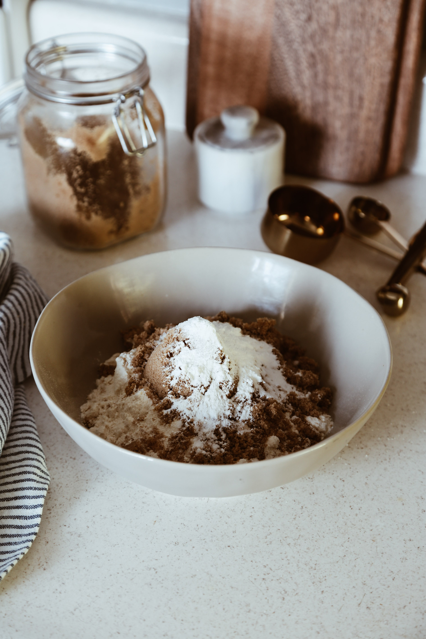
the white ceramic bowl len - 26 cm
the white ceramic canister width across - 8 cm
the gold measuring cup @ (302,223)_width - 7 cm
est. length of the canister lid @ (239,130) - 8 cm
